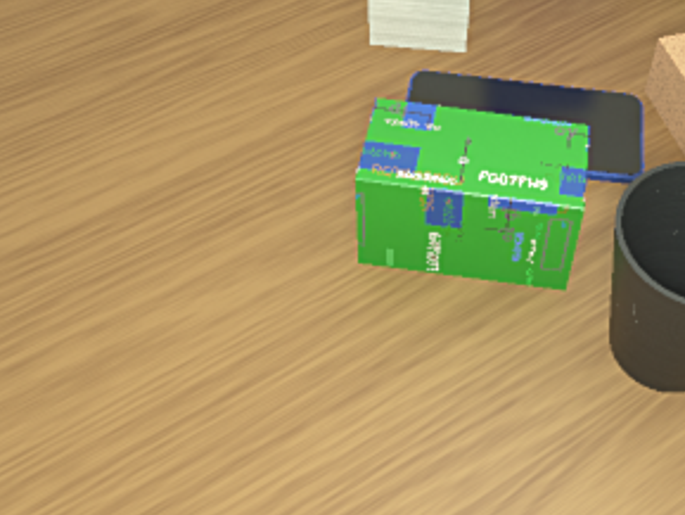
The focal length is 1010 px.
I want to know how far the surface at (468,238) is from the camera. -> 562 mm
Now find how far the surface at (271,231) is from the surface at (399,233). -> 88 mm
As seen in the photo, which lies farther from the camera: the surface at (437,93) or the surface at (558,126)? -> The surface at (437,93)
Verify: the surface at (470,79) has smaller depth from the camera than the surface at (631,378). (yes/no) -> No
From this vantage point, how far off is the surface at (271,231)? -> 620 mm
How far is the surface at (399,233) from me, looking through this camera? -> 571 mm
